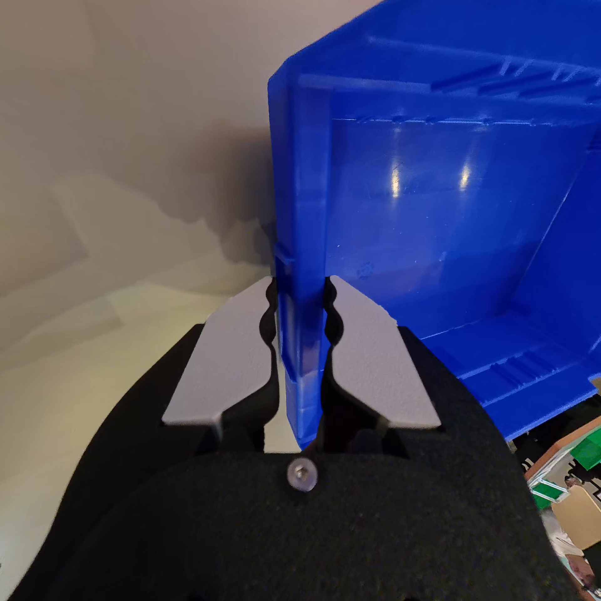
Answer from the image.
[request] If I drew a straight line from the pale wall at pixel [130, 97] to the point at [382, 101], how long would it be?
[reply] Roughly 10.3 cm
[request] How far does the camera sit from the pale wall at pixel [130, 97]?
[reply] Roughly 10.1 cm
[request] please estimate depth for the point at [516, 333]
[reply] Roughly 26.6 cm
